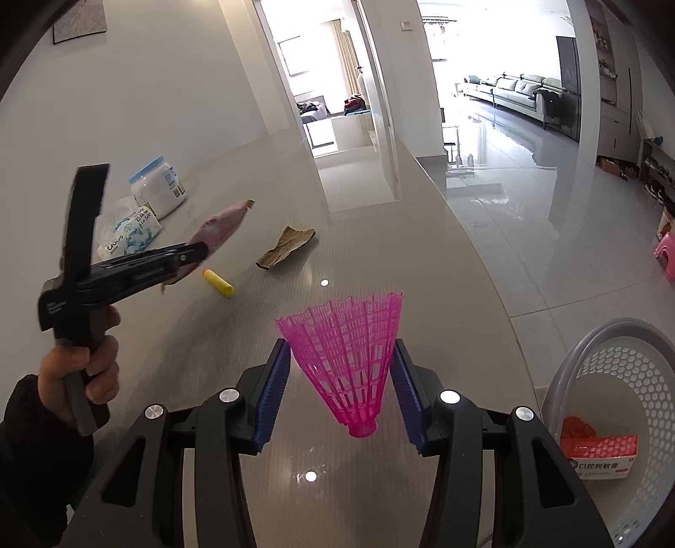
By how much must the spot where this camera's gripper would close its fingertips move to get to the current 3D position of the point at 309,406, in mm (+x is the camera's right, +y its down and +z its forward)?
(-22, 47, 39)

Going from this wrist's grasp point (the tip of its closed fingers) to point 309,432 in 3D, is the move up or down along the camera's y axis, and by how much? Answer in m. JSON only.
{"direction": "down", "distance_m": 0.061}

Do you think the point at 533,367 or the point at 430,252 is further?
the point at 533,367

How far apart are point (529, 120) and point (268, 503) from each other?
522.6 centimetres

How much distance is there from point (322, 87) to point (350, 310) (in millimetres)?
5791

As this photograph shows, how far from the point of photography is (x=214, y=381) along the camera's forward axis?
0.20 metres

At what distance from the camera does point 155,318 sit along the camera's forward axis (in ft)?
0.93

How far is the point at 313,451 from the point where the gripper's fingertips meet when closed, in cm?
7.5

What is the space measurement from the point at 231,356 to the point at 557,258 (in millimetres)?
1575

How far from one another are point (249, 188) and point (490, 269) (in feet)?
3.77

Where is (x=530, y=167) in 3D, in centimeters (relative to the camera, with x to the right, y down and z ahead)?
(182.0, -113.8, 175.7)

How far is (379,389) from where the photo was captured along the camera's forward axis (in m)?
0.11

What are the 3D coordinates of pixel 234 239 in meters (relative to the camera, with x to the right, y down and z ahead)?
(-0.156, -0.071, 0.358)

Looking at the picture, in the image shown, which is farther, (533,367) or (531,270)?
(531,270)

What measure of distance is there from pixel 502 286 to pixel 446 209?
1.01 metres

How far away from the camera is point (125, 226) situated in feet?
1.40

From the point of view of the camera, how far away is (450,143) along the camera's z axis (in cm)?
239.4

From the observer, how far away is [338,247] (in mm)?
280

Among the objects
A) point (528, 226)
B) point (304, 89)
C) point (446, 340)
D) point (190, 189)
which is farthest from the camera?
point (304, 89)

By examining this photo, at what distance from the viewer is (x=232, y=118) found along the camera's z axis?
1.46 metres

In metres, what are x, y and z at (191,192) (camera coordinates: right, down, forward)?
(-0.456, -0.296, 0.668)

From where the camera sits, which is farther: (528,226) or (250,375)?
(528,226)

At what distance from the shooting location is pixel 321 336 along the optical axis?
4.42 inches

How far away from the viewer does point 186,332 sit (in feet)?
0.82

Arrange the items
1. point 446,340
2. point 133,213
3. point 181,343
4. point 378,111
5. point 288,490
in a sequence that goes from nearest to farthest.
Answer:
1. point 288,490
2. point 446,340
3. point 181,343
4. point 133,213
5. point 378,111

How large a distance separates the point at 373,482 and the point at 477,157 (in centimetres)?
271.3

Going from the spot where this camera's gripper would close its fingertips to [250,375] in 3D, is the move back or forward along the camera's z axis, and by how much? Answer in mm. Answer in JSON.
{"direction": "back", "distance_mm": 41}
